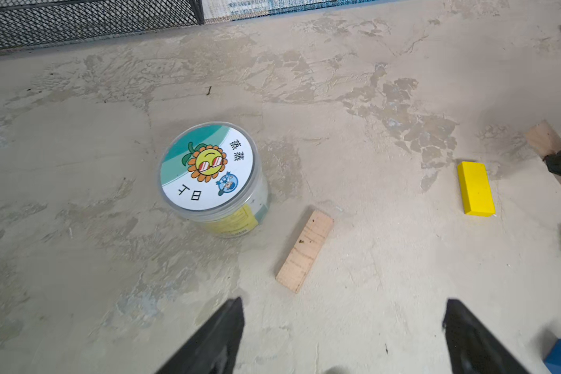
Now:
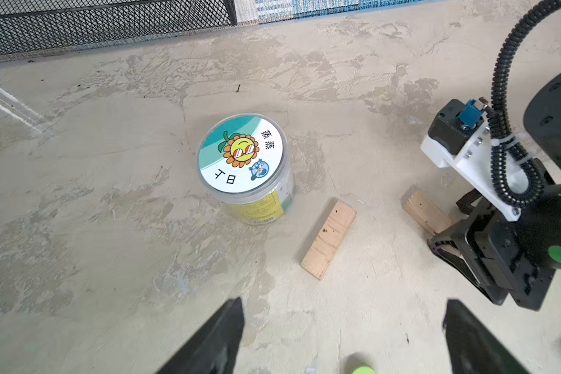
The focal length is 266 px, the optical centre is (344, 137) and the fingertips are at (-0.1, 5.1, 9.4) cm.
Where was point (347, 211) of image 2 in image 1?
[324, 219]
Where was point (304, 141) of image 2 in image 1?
[279, 147]
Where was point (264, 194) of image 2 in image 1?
[233, 209]
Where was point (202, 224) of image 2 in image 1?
[170, 240]
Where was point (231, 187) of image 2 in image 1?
[196, 203]
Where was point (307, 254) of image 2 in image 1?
[283, 266]
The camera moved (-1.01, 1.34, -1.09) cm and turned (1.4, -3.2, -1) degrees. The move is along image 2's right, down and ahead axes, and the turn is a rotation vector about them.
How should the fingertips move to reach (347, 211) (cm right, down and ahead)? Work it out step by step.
Same point in image 1: (324, 219)
Lens distortion: small
Without the rotation = (324, 219) rotated by (-1.4, 3.2, 1) degrees = (337, 226)
Shift in y = 226 - 211 = 15 px
Pixels from centre = 226 - 137 = 89 px
Depth = (focal length * move down - pixels from centre * move ahead) / shift = (266 * 1.34 - 89 * (-1.09)) / 15 = (356.44 - (-97.01)) / 15 = 453.45 / 15 = 30.2 cm
Right of the camera ≈ 0.4 cm
Down from the camera ≈ 7.8 cm
Offset = (right, down, depth) - fingertips = (0.4, 7.8, 30.2) - (-0.1, 5.1, 9.4) = (0.5, 2.7, 20.8) cm
If I closed now, would that point be between the fingertips? no
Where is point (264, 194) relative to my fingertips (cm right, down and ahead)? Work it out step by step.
Same point in image 1: (233, 209)
Lens distortion: small
Without the rotation = (233, 209) rotated by (-1.4, 3.2, 1) degrees = (248, 213)
Shift in y = 213 - 194 = 19 px
Pixels from centre = 213 - 137 = 76 px
Depth = (focal length * move down - pixels from centre * move ahead) / shift = (266 * 1.34 - 76 * (-1.09)) / 19 = (356.44 - (-82.84)) / 19 = 439.28 / 19 = 23.1 cm
Right of the camera ≈ -6.9 cm
Down from the camera ≈ 4.6 cm
Offset = (right, down, depth) - fingertips = (-6.9, 4.6, 23.1) - (-0.1, 5.1, 9.4) = (-6.8, -0.5, 13.7) cm
If I closed now, would that point be between the fingertips? no
